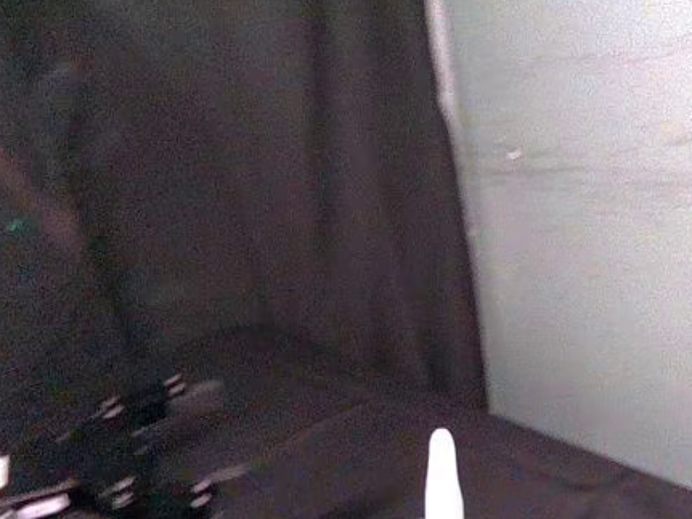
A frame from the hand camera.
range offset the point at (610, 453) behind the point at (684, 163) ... 18 centimetres.
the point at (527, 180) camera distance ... 82 centimetres.
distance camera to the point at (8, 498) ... 35 centimetres.
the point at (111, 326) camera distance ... 83 centimetres.
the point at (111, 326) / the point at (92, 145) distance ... 23 centimetres.
